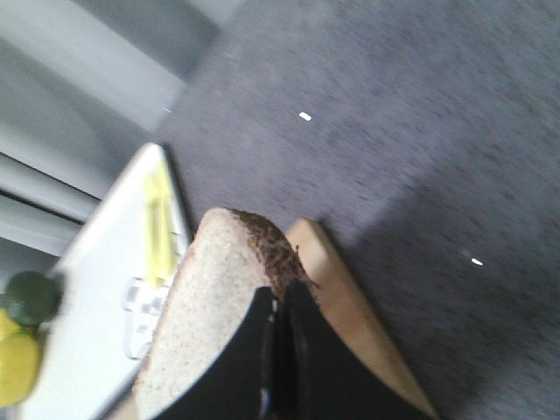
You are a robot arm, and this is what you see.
### Quick one: depth of the point at (364, 106)?
A) 53.8 centimetres B) 32.0 centimetres
B

### Compare the depth of the point at (508, 315) and the point at (298, 82); which is closer to the camera?
A) the point at (508, 315) B) the point at (298, 82)
A

### Pick the farther one: the point at (165, 184) or the point at (482, 194).
A) the point at (165, 184) B) the point at (482, 194)
A

### closer to camera: the point at (535, 215) or the point at (506, 62)?
A) the point at (535, 215) B) the point at (506, 62)
A

### distance from the point at (508, 315) to the point at (535, 215)?
A) 9.7 centimetres B) 2.5 centimetres C) 4.9 centimetres
C

### Distance between the point at (506, 62) and the point at (165, 184) please
A) 57.6 centimetres B) 35.9 centimetres
B

### What is the distance between the point at (364, 106) and the point at (298, 82), measured point to point?
A) 9.5 centimetres B) 6.0 centimetres
A

